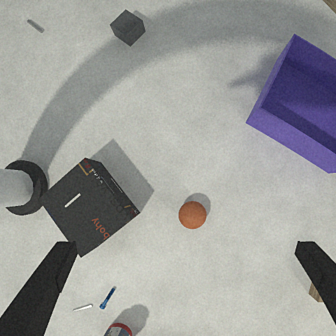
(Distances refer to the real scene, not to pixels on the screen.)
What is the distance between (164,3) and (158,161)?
27.8cm

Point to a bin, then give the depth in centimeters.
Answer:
(316, 107), 41.3 centimeters

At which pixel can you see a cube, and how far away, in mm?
(128,27), 406 mm

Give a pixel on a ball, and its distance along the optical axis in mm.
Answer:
[193, 215], 379 mm

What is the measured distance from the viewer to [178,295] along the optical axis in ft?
1.35

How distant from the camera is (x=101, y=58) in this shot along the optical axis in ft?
1.46

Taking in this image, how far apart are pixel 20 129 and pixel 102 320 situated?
1.138ft

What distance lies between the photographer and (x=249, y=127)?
0.42 meters

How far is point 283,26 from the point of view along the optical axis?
42.8cm

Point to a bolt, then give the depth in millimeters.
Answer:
(107, 299), 410 millimeters

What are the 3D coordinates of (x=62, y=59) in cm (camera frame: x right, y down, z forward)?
(-18.1, -18.8, 44.9)

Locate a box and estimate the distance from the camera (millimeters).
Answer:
(88, 205), 354 millimeters

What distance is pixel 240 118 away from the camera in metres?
0.42

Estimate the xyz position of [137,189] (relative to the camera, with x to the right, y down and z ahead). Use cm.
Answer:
(-4.5, 3.2, 42.6)

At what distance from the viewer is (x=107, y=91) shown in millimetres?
439

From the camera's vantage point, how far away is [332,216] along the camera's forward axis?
15.88 inches

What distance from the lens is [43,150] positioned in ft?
1.44
